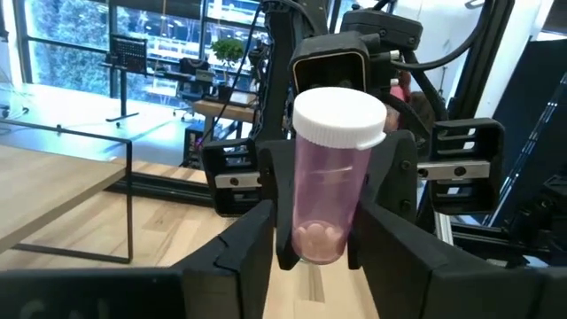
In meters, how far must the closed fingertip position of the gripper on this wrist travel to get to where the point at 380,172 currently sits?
0.056

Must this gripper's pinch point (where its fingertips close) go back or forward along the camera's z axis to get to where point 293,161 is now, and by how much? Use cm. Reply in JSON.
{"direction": "forward", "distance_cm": 5.7}

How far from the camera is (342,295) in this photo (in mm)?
415

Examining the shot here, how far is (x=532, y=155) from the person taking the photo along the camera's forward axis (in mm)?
2467

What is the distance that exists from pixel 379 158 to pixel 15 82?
17.740 ft

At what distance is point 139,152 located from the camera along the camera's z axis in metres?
2.861

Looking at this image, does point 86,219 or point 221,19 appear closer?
point 86,219

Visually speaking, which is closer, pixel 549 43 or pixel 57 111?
pixel 549 43

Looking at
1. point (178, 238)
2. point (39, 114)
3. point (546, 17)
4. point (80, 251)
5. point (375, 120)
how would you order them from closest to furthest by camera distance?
1. point (375, 120)
2. point (80, 251)
3. point (178, 238)
4. point (546, 17)
5. point (39, 114)

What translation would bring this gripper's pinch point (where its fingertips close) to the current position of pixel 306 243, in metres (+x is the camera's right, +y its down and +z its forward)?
(-0.003, 0.010, -0.005)

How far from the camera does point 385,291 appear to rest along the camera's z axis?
7.8 centimetres

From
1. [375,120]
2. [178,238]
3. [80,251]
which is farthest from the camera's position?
[178,238]

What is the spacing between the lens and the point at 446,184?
18.6 cm

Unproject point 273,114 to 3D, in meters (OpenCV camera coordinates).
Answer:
(-0.024, -0.086, 0.524)

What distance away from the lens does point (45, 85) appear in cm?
404.8

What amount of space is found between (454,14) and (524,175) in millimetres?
2175

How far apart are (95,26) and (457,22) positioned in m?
4.694

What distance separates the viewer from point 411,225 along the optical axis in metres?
0.081

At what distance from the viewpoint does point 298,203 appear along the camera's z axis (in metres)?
0.101

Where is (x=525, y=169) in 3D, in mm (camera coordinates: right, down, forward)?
(2121, 67, 2515)

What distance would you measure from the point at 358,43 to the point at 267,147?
0.085 m

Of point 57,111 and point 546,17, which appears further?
point 57,111

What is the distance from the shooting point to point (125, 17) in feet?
12.230

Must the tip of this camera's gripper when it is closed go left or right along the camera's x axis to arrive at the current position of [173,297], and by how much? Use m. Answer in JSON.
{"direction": "left", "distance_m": 0.024}

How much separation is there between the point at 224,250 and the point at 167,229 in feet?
1.566

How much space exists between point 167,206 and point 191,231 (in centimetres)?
10.0

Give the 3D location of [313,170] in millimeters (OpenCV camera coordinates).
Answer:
(8, 3, 87)
